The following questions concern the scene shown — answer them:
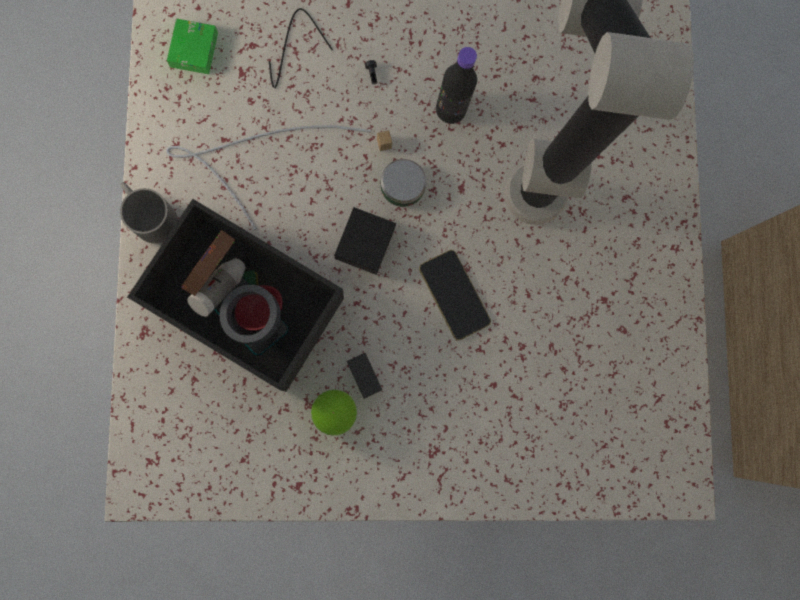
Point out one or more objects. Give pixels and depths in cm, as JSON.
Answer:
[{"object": "block", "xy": [364, 375], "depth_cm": 141.7}]

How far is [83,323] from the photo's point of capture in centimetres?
209.3

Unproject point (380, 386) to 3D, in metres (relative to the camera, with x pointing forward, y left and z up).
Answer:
(1.416, 0.035, -0.156)

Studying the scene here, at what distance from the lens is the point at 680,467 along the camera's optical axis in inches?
56.85

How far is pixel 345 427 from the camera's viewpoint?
1362 mm

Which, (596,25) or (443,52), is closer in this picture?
(596,25)

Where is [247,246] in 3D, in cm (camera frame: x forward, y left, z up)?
(145.5, 28.2, 9.9)

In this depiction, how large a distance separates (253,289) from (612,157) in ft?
2.40

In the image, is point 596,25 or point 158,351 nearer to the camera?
point 596,25

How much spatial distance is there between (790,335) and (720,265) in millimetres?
400

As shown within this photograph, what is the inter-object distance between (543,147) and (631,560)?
1.28m

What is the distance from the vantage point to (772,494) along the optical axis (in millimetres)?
2129

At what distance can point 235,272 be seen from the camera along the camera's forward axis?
4.479ft

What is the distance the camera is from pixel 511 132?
151.6cm

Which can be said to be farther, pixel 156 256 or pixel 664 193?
pixel 664 193

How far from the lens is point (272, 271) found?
145.1cm

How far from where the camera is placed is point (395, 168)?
4.782 feet

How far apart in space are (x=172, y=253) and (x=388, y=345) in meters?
0.42
